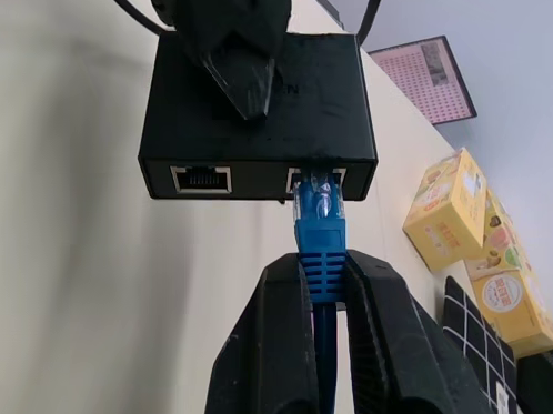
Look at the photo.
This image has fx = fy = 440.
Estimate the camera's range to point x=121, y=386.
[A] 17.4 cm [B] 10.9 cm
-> A
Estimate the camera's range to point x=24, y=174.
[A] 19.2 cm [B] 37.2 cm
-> A
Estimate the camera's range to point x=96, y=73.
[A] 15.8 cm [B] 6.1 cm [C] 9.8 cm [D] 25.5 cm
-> D
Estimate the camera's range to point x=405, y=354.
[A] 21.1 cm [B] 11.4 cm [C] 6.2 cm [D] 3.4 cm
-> C
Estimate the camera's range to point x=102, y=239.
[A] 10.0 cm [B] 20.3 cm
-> B
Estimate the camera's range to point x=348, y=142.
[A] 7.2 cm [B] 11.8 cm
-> B
